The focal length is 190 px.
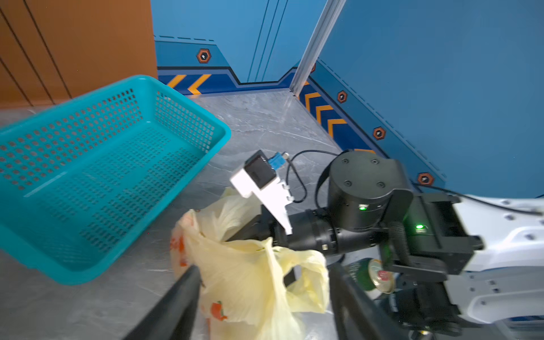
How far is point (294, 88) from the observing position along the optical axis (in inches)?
35.54

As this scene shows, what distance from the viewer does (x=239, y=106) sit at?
0.682 metres

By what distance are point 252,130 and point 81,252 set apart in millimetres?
477

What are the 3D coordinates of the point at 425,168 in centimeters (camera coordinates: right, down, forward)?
(50.5, 0.5, 60.4)

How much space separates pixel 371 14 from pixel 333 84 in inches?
8.94

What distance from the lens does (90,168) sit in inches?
15.57

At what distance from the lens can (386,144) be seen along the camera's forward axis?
2.209 ft

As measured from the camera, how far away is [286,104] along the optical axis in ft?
2.585

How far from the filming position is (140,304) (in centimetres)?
30.5

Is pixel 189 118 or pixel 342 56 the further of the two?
pixel 342 56

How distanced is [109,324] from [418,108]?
852 millimetres

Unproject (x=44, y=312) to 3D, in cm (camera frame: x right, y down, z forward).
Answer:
(-31.2, 19.3, 26.9)

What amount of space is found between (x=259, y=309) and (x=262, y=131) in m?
0.515

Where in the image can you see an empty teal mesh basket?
[226,135]

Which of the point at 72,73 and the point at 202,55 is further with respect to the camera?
the point at 202,55

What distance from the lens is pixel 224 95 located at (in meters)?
0.688

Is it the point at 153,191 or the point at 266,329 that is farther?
the point at 153,191

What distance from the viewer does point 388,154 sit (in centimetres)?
67.9
